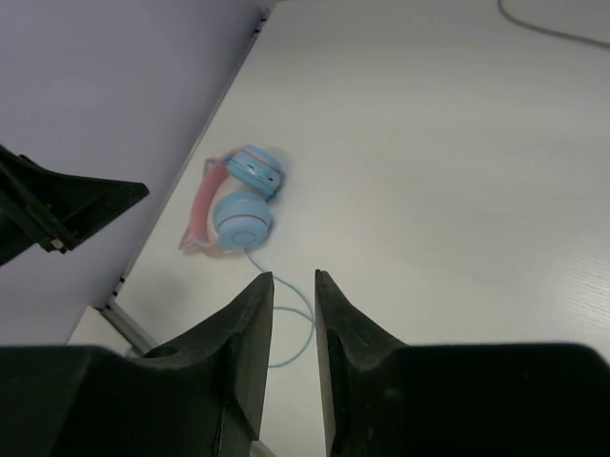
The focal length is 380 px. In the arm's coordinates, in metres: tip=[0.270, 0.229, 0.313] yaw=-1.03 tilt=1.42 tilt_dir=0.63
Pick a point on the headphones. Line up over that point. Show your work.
Headphones: at (242, 218)
Going straight down, the gripper lands at: (458, 376)
Gap right in the picture ≈ -0.222 m
Gap up in the picture ≈ 0.211 m
Picture right, in the arm's axes = (cos(yaw), sin(yaw)) = (cos(-1.03), sin(-1.03)) = (0.515, -0.857)
Picture up, in the arm's axes = (-sin(yaw), cos(yaw)) = (0.857, 0.515)
Move = gap right × picture right + gap up × picture up = -0.222 × (0.515, -0.857) + 0.211 × (0.857, 0.515) = (0.066, 0.299) m
Target = tip + move = (0.270, 0.229) + (0.066, 0.299) = (0.336, 0.528) m
Distance to move = √(0.066² + 0.299²) = 0.306 m
Lined up to begin with (within 0.02 m)? 0.306 ≥ 0.02, so no
